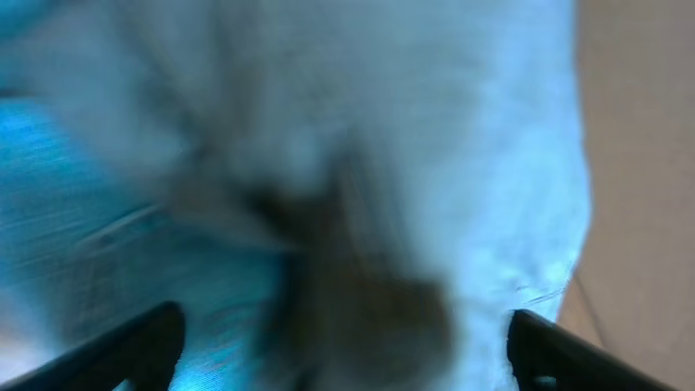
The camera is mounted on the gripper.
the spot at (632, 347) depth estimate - 59.4 cm.
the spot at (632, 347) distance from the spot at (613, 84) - 52.9 cm.
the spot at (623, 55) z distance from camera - 27.5 cm.
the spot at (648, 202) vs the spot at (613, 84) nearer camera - The spot at (613, 84).
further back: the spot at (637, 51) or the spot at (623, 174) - The spot at (623, 174).
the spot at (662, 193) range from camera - 34.2 cm.
